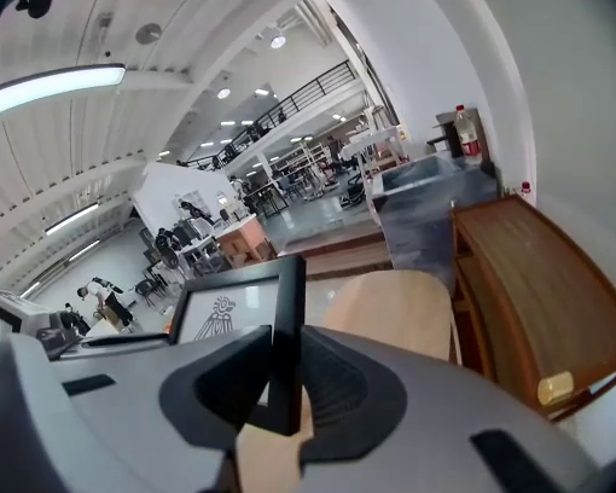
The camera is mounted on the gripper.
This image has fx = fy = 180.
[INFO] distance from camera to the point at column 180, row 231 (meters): 3.66
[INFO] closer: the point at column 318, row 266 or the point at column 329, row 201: point at column 318, row 266
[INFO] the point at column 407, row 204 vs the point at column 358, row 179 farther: point at column 358, row 179
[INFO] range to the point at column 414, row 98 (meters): 1.18
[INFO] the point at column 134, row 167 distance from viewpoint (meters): 2.31
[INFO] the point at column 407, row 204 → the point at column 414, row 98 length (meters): 1.28
